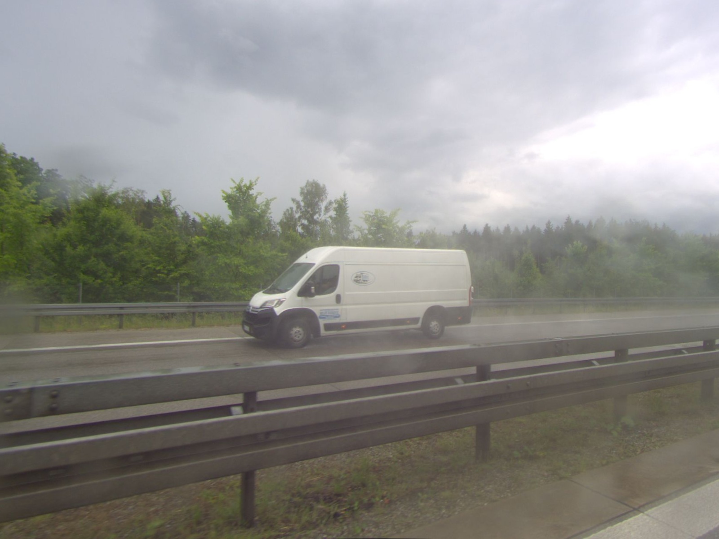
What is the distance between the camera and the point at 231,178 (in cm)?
1798

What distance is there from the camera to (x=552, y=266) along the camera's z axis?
27808mm

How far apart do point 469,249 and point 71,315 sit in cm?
1301

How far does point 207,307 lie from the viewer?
1457 centimetres

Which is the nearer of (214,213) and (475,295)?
(475,295)

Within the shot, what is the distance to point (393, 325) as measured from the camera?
11.7m

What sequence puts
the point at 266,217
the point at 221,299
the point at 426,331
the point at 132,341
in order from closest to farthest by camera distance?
the point at 132,341, the point at 426,331, the point at 221,299, the point at 266,217

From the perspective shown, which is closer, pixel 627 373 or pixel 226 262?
pixel 627 373

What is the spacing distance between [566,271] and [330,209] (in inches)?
680

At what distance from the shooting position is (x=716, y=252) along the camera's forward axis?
131ft

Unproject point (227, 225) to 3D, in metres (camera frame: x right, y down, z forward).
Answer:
(-5.32, -1.70, 18.13)

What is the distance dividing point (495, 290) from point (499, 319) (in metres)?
0.89

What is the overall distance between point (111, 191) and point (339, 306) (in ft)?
34.6

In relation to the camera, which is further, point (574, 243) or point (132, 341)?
point (574, 243)

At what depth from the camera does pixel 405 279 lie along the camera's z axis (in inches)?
467

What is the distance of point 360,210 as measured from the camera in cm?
2171

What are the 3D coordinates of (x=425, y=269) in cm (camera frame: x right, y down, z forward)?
(184, 1, 1221)

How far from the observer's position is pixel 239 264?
1839cm

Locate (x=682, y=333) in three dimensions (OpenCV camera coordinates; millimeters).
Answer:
(3904, 742, 5154)

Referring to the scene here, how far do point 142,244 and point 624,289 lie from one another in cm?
3078

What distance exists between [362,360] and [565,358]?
280 centimetres

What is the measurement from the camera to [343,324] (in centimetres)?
1113

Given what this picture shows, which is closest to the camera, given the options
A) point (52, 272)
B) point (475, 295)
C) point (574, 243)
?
point (475, 295)
